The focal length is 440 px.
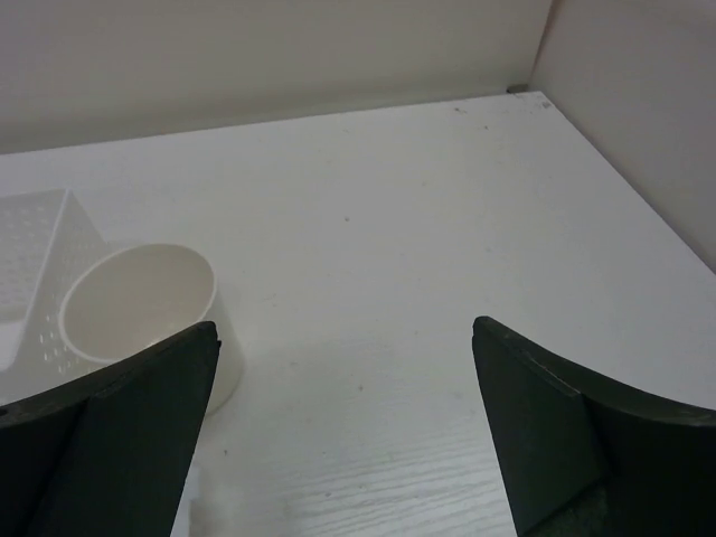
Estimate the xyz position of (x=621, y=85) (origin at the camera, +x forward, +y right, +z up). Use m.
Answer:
(0.405, 0.242, 0.172)

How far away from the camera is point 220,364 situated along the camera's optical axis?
0.814ft

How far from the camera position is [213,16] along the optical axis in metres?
0.422

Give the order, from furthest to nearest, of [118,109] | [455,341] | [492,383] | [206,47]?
[118,109]
[206,47]
[455,341]
[492,383]

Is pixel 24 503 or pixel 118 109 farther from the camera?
pixel 118 109

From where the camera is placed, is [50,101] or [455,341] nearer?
[455,341]

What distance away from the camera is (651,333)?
0.982 feet

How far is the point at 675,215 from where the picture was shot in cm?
36.6

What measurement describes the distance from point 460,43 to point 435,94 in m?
0.063

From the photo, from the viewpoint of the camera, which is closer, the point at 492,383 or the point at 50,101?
the point at 492,383

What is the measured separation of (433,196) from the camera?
15.51 inches

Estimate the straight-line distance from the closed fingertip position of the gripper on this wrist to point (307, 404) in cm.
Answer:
13.9

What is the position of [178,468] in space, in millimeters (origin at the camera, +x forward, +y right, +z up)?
(116, -48, -52)

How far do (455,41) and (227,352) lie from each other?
1.408 feet

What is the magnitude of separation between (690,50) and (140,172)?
1.565 feet

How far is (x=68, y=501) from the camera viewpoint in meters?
0.074

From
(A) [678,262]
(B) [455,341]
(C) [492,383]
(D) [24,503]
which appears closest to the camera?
(D) [24,503]

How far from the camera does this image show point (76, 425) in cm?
7.6

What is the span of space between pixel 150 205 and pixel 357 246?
19.2 cm

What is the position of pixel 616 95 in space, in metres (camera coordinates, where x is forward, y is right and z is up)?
(0.412, 0.242, 0.166)

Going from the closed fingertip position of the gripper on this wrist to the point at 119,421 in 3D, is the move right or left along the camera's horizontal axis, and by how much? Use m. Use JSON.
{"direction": "left", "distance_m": 0.044}

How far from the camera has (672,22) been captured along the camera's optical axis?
345 mm

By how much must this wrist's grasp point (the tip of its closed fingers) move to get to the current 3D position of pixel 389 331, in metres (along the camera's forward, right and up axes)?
(0.155, 0.026, -0.022)

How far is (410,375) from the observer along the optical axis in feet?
0.926

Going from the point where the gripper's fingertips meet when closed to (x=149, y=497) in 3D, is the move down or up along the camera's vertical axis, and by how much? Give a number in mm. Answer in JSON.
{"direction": "down", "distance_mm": 33}

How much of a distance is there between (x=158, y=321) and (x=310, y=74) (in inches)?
13.01

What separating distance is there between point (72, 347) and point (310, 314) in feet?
0.490
